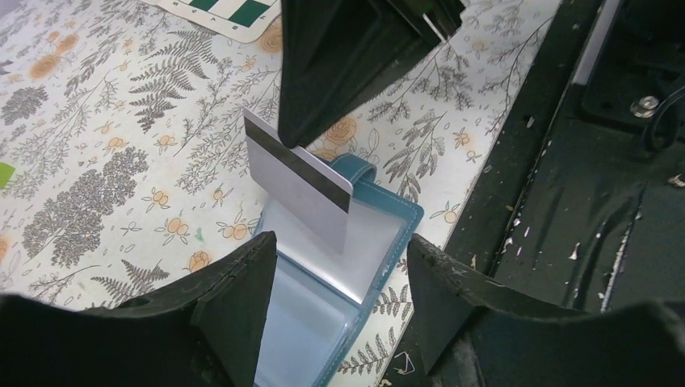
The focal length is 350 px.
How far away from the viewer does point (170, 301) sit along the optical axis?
75mm

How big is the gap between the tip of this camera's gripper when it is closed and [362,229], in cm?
8.3

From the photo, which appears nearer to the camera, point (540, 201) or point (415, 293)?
point (415, 293)

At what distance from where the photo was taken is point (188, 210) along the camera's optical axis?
28.5 cm

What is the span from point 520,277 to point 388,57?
15.5cm

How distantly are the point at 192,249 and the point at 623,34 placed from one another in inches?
14.47

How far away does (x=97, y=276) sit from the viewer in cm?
27.7

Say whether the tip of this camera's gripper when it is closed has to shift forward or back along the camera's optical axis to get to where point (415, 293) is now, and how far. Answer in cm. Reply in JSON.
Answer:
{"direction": "back", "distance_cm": 1.9}

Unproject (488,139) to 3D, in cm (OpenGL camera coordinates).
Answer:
(10.7, 4.3, -25.7)

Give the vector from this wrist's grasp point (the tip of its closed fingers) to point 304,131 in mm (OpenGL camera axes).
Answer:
(-16, 50, -13)

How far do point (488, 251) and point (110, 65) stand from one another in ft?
1.466

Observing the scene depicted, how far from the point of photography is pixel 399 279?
0.226 metres

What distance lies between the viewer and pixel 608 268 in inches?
7.94

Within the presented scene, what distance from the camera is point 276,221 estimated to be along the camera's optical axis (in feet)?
0.806

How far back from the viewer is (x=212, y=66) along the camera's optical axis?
0.359m

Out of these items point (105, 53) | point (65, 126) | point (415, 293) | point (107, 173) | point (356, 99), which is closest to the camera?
point (415, 293)

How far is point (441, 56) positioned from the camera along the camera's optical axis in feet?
0.983

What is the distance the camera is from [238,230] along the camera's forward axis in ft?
0.877

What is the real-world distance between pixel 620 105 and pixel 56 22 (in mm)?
651

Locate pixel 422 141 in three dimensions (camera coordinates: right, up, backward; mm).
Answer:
(60, 43, -267)

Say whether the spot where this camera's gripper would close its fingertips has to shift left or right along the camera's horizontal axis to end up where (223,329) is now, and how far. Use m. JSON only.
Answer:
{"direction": "left", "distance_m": 0.028}

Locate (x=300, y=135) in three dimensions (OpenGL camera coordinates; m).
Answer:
(-0.021, 0.029, -0.164)

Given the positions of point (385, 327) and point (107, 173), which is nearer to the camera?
point (385, 327)

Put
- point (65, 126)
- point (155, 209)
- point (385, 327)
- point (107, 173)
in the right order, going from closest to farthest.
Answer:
1. point (385, 327)
2. point (155, 209)
3. point (107, 173)
4. point (65, 126)

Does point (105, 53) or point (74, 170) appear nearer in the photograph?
point (74, 170)

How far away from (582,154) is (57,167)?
461 millimetres

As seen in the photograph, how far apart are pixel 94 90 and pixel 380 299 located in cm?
39.1
